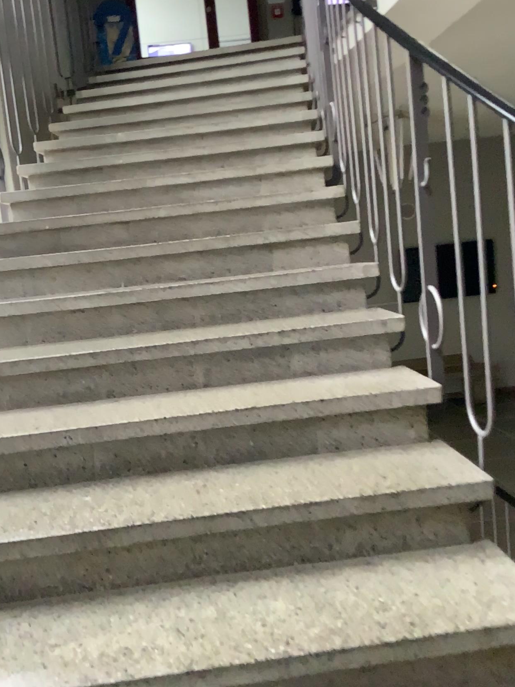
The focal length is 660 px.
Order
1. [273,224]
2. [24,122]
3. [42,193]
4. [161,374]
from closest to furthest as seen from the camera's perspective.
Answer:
[161,374], [273,224], [42,193], [24,122]

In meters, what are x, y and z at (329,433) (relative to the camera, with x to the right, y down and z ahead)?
(0.20, 0.25, 1.80)

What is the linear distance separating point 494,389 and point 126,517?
0.90m

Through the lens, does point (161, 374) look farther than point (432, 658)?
Yes

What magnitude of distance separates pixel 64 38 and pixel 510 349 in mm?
4020

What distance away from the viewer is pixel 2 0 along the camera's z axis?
11.0ft

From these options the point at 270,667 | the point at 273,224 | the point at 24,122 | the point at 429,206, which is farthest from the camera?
the point at 24,122

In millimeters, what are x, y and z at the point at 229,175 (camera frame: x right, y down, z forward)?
(-135, -823, 3204)

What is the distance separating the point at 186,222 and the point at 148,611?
6.04 ft

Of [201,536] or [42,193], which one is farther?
[42,193]

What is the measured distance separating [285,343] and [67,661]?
1117 mm

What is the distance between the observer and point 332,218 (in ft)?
9.23

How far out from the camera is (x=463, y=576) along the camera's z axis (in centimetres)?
141

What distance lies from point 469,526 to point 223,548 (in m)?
0.58

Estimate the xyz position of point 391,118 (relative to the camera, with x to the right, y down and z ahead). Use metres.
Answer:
(0.42, -0.70, 2.06)

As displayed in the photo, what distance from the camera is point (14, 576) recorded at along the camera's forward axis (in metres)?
1.46

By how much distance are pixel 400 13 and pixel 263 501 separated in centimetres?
350

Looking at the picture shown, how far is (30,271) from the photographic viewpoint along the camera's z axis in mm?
2622

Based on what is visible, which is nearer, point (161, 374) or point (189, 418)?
point (189, 418)

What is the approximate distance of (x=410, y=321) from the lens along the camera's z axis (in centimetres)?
206

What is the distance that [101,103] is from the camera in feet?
14.4

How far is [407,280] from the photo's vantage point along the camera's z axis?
206 centimetres

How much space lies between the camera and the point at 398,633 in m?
1.23
